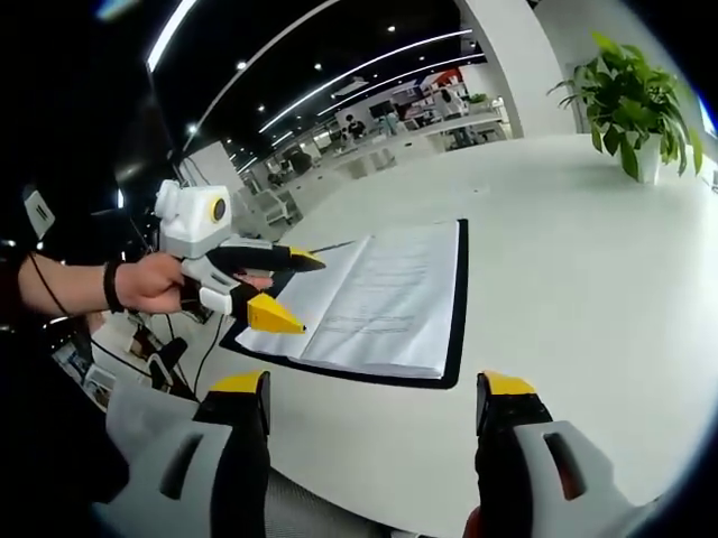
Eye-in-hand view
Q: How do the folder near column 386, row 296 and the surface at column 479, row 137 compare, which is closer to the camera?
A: the folder near column 386, row 296
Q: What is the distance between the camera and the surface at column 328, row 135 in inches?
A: about 189.4 inches
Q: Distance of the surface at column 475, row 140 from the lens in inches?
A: about 136.0 inches
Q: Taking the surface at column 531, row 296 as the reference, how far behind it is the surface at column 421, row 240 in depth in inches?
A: about 7.2 inches
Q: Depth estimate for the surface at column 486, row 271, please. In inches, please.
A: about 11.1 inches
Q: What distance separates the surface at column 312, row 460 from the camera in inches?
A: about 6.8 inches
